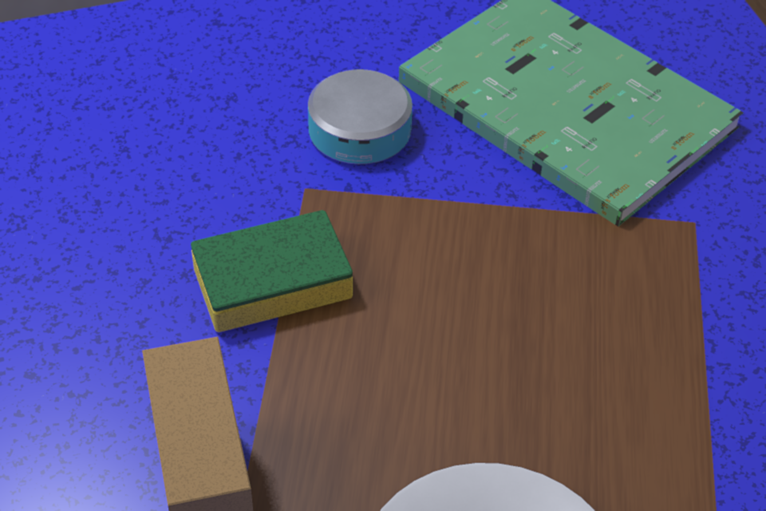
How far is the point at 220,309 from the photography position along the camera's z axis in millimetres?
947

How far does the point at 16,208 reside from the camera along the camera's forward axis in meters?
1.047

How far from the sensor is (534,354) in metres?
0.959

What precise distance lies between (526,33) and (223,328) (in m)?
0.405

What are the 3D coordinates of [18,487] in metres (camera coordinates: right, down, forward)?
(-0.239, 0.152, 0.878)

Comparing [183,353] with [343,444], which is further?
[343,444]

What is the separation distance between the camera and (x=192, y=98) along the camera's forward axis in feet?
3.731

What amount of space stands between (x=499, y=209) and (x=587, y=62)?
0.182 metres

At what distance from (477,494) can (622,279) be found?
0.231 m

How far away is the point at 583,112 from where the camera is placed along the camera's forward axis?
110.7 centimetres

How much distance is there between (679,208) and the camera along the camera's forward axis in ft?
3.479

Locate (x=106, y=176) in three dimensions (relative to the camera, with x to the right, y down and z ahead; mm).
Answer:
(-222, -64, 1073)

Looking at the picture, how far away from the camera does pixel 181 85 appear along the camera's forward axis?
1.148 m

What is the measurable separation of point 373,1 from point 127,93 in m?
0.248

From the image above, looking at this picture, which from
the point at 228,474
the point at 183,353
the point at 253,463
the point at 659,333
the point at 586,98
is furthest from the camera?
the point at 586,98

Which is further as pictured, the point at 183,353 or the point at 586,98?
the point at 586,98

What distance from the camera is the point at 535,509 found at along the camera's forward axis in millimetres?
861
